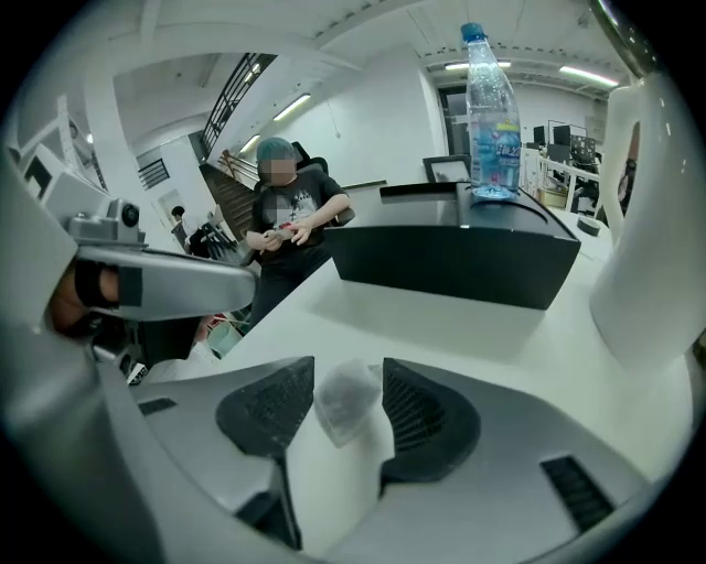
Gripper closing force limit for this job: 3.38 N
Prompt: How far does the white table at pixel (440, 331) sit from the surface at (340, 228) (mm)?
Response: In the real scene, the surface at (340, 228) and the white table at pixel (440, 331) are separated by 142 millimeters, point to point.

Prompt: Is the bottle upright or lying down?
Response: The bottle is standing upright.

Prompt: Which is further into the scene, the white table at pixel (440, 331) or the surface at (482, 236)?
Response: Between the white table at pixel (440, 331) and the surface at (482, 236), the one lying at greater depth is the white table at pixel (440, 331).

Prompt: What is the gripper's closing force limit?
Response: 3.38 N

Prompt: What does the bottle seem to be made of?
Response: It seems to be made of clear plastic.

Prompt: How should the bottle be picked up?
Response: Grip it gently around the middle and keep it upright so it isn't crushed or knocked over.

